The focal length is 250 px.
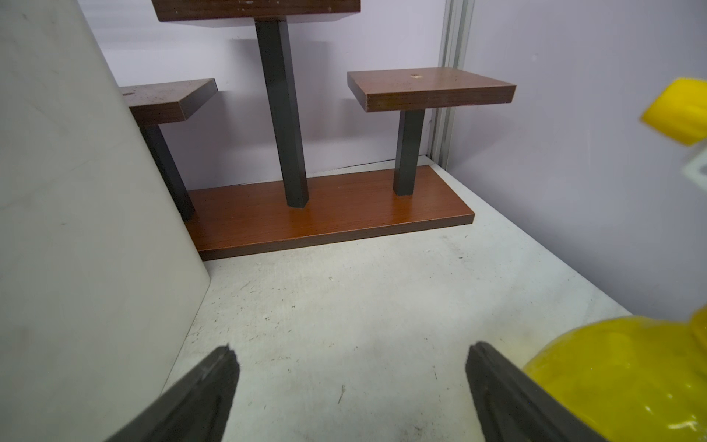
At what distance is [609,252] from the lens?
0.26m

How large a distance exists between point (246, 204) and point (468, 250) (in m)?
0.31

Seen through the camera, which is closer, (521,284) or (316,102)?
(521,284)

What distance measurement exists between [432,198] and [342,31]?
0.27m

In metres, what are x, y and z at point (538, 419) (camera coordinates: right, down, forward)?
(0.047, 0.047, 0.061)

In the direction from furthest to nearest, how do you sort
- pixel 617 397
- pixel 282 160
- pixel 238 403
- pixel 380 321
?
pixel 282 160 > pixel 380 321 > pixel 238 403 > pixel 617 397

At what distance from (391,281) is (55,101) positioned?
273 mm

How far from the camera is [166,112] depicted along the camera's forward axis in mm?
210

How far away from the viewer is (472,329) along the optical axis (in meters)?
0.22

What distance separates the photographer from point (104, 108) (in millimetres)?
159

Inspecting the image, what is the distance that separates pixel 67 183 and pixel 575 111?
0.43 metres

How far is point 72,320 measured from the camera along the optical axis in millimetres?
130

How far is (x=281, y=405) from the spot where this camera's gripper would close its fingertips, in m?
0.12

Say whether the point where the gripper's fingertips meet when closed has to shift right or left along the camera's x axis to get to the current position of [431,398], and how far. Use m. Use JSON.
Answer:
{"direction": "right", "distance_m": 0.060}

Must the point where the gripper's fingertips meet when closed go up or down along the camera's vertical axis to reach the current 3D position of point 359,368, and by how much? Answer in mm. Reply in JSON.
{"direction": "down", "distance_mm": 63}

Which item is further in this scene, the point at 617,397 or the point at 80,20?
the point at 80,20

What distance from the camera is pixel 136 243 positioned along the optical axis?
0.18 meters

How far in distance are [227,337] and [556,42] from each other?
1.453 feet

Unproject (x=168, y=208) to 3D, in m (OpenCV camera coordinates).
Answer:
(-0.158, -0.007, 0.216)

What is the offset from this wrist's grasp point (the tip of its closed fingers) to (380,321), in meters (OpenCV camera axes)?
(0.029, 0.041, 0.136)

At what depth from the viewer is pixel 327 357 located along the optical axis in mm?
206

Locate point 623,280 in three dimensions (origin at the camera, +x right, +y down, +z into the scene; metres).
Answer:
(0.278, 0.061, 0.250)

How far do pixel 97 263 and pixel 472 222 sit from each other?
0.38m

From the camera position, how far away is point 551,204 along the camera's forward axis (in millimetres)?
307

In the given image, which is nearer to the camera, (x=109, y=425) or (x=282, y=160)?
(x=109, y=425)

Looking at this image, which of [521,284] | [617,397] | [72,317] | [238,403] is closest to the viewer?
[617,397]

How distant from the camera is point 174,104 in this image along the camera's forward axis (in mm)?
209
